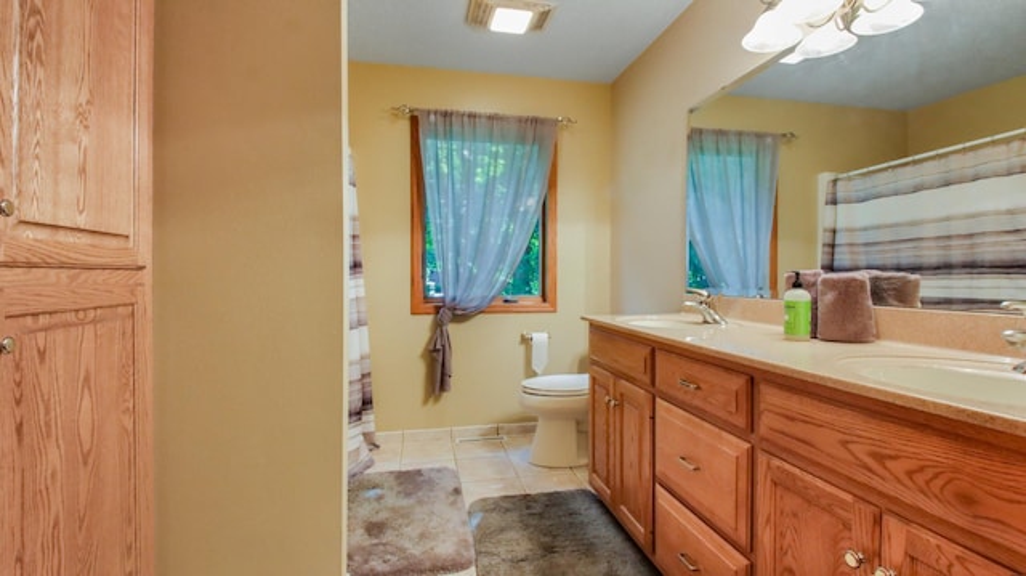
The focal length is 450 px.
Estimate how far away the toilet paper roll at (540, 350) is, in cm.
290.2
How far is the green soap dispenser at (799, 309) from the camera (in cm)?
139.4
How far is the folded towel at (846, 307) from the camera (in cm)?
131.6
